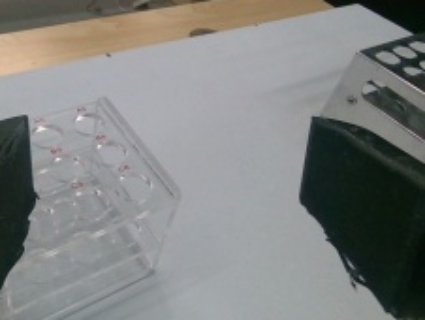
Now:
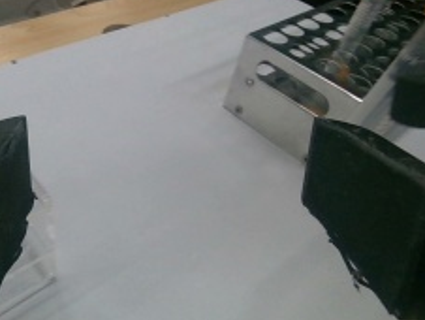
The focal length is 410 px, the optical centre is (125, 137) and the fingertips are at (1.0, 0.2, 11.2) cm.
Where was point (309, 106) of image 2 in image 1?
[417, 131]
